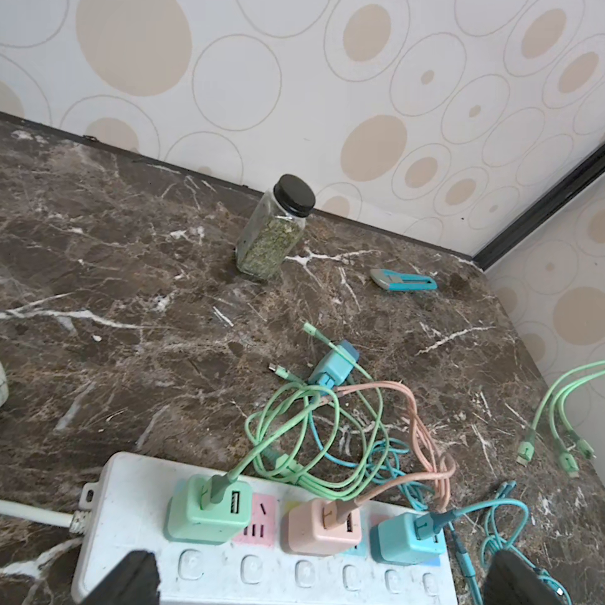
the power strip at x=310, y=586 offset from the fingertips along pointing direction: 0.13 metres
